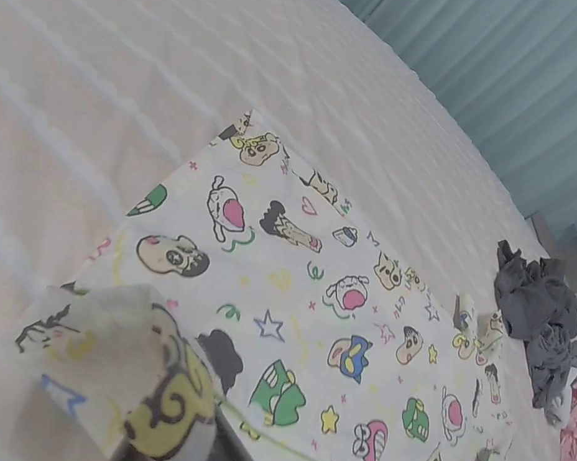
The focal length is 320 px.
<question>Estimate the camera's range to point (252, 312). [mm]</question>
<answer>225</answer>
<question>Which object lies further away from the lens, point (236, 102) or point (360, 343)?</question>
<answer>point (236, 102)</answer>
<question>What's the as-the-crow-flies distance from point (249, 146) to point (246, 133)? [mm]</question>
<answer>20</answer>
